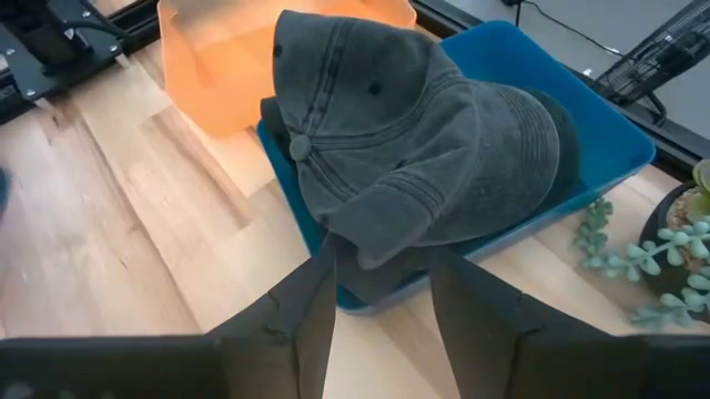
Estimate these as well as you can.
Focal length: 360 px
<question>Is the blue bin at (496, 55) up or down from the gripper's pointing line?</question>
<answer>In the gripper's frame, the vertical direction toward the blue bin at (496, 55) is up.</answer>
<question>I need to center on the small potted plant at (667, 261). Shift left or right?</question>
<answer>Should be right.</answer>
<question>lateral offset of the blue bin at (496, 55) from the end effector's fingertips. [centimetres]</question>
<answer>Best guess: 12.6 centimetres to the right.</answer>
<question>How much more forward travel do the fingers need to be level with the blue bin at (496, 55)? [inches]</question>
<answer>Estimated 10.9 inches.</answer>
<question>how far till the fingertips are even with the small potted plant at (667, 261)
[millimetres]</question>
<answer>106 millimetres ahead.</answer>
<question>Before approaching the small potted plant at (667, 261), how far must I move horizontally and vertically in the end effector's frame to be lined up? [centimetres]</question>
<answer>Move the gripper 19.1 centimetres to the right and 6.1 centimetres down.</answer>
